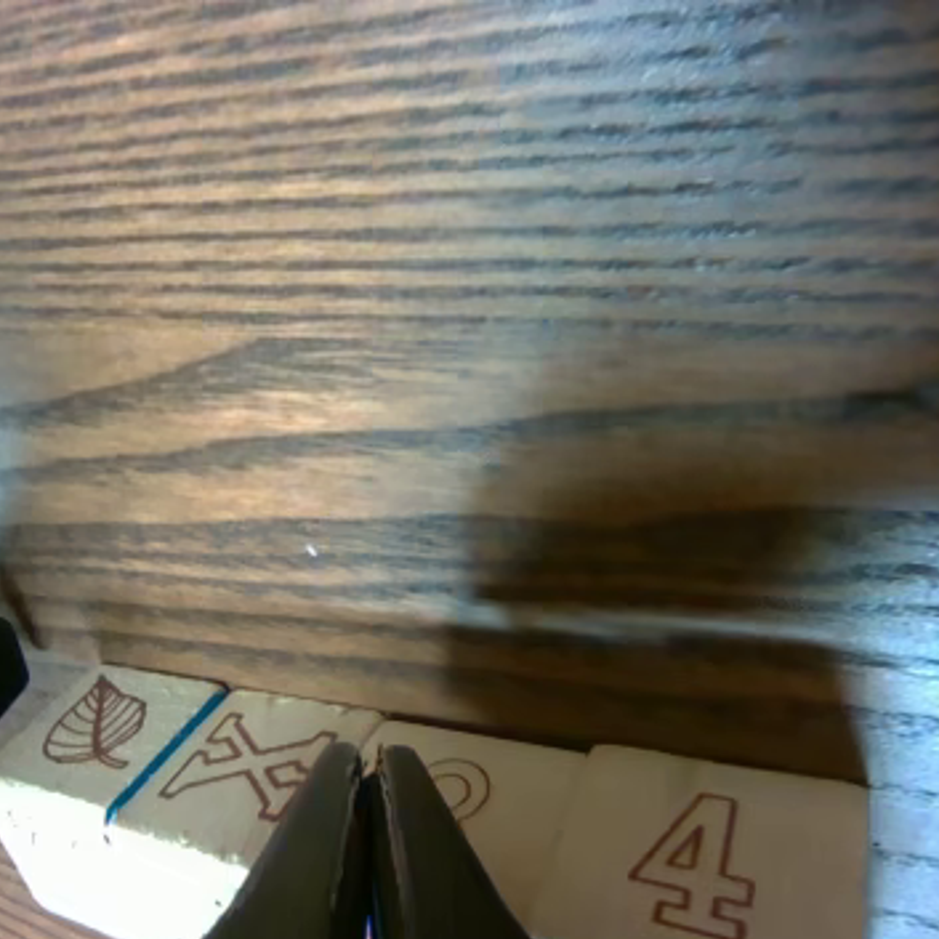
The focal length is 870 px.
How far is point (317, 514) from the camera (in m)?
0.113
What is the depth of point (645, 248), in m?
0.079
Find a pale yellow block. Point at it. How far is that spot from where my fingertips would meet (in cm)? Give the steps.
Where the fingertips would meet: at (363, 792), depth: about 9.5 cm
Pale yellow block: at (711, 852), depth: about 8.9 cm
Forward = object depth - fingertip depth = 8.9 - 9.5 = -0.6 cm
Right of the fingertips: about 3.6 cm
Down from the fingertips: about 0.5 cm
Straight-line distance = sqrt(forward^2 + right^2 + down^2) = sqrt((-0.6)^2 + 3.6^2 + 0.5^2) = 3.7 cm
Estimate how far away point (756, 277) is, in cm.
7.5
